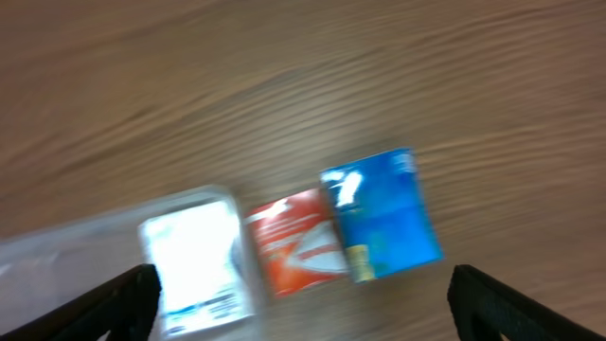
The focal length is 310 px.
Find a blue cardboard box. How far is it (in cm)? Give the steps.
Position in the image: (390, 242)
Edges: (364, 158), (398, 271)
Size in the image = √((398 - 364)² + (271 - 158)²) = 118 px
True size ≈ 11.1 cm
Depth = focal length × true size / size in the image = 310 × 11.1 / 118 = 29.2 cm
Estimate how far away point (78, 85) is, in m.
0.342
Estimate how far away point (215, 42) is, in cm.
33.9
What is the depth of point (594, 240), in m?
0.311
